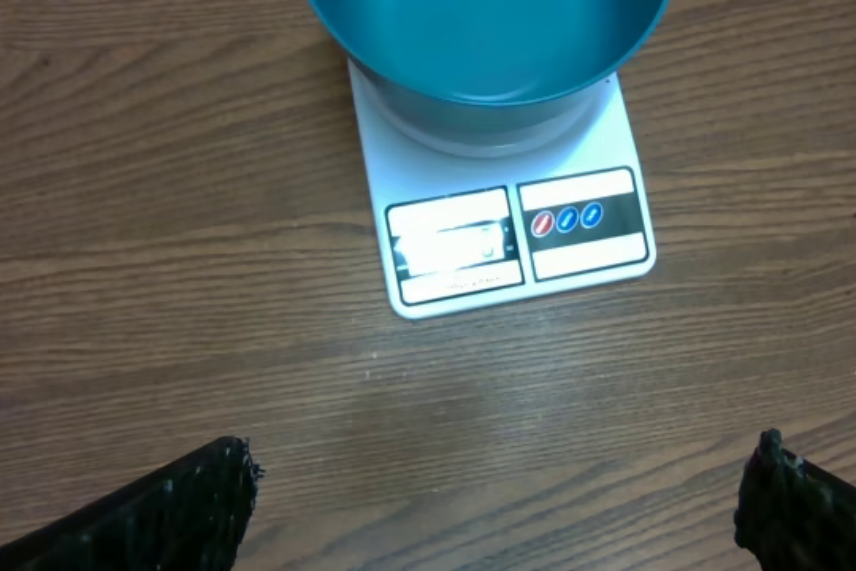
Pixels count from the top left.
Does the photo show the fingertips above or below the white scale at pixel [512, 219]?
The fingertips appear below the white scale at pixel [512, 219] in the photo.

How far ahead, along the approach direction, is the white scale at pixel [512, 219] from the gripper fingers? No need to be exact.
Close to 20 cm.

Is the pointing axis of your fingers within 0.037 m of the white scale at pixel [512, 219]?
Yes

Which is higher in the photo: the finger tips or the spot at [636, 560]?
In the photo, the finger tips appear higher than the spot at [636, 560].

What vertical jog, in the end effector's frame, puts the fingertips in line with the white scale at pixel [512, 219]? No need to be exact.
Shift 2 cm down.

